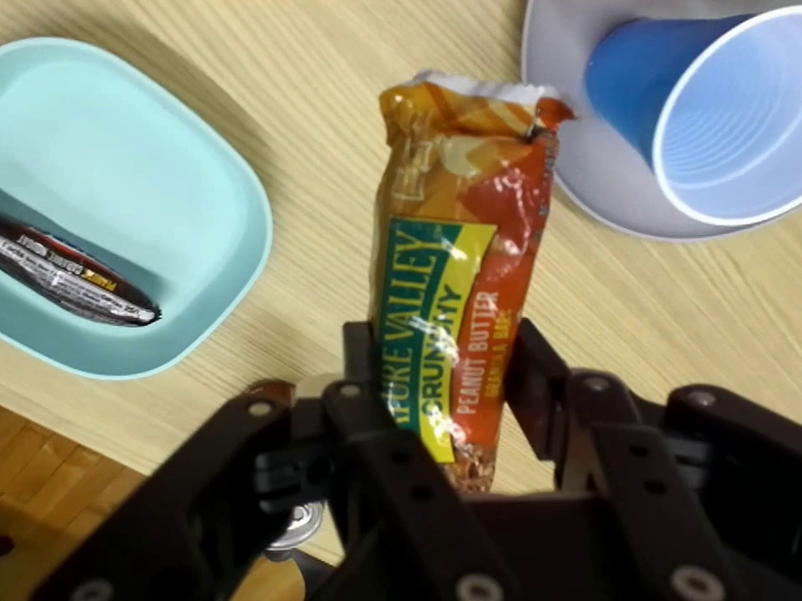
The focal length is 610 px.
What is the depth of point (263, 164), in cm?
36.9
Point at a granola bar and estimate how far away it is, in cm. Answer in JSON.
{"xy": [454, 251], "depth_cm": 13.7}
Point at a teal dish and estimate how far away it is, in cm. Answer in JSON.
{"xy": [104, 158], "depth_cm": 35.6}
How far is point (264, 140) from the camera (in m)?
0.362
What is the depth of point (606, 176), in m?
0.387
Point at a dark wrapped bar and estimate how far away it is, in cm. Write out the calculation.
Pixel: (53, 271)
Edge pixels: (38, 293), (68, 245)
Size in pixels = √((68 − 38)² + (293 − 245)²) = 57 px
Real size ≈ 3.3 cm
Distance from the camera = focal length × real size ÷ size in pixels = 610 × 3.3 ÷ 57 = 35.3 cm
